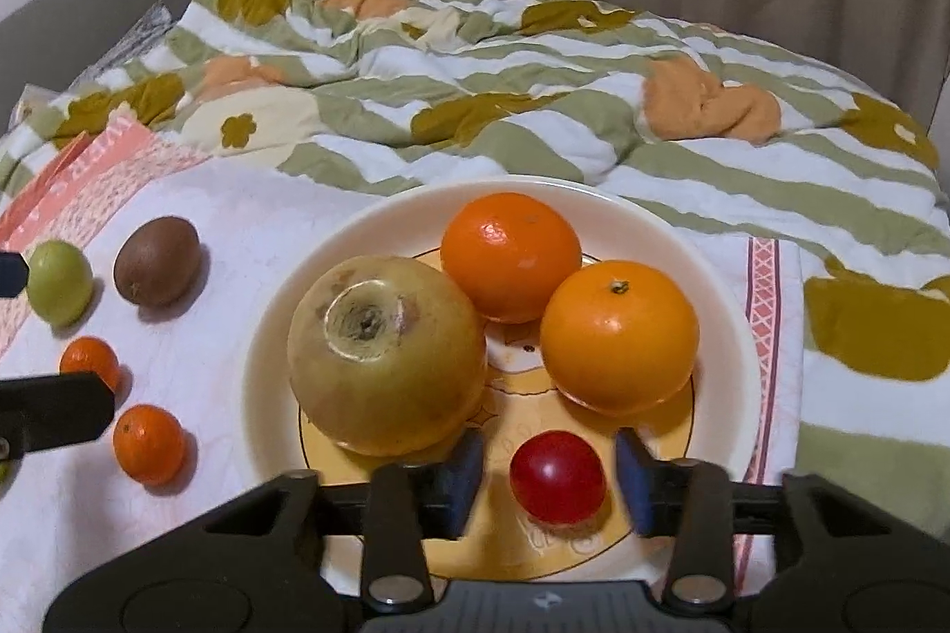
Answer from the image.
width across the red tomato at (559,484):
3.0 centimetres.
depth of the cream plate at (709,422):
18.2 centimetres.
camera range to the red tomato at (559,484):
15.7 centimetres.
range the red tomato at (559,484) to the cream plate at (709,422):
6.3 centimetres.
